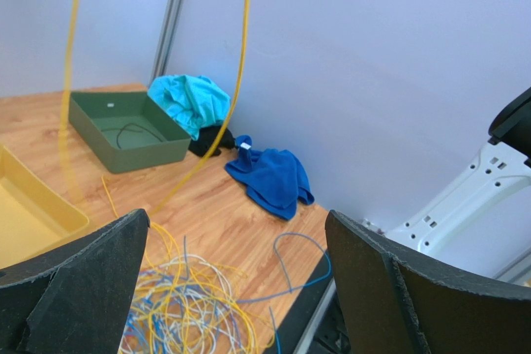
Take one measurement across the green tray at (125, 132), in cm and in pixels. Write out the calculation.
Actual size ≈ 22.3 cm
Opposite edges: (76, 132), (185, 132)
Size in pixels = 185 - 76 = 109 px
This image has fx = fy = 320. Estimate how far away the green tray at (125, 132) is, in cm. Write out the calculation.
Distance = focal length * actual size / size in pixels = 320 * 22.3 / 109 = 65.5 cm
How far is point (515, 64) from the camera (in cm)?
55.3
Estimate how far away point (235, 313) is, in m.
0.458
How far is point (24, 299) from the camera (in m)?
0.064
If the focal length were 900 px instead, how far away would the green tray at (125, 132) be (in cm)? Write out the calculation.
Distance = focal length * actual size / size in pixels = 900 * 22.3 / 109 = 184.1 cm
